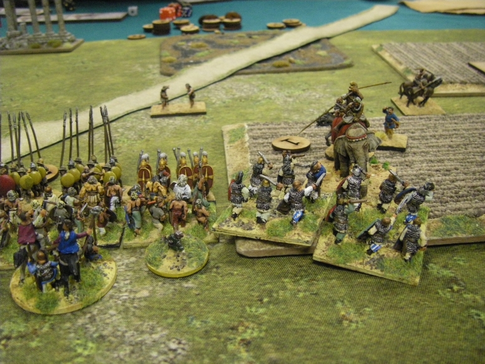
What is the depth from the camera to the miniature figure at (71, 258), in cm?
20.0
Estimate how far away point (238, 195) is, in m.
0.225
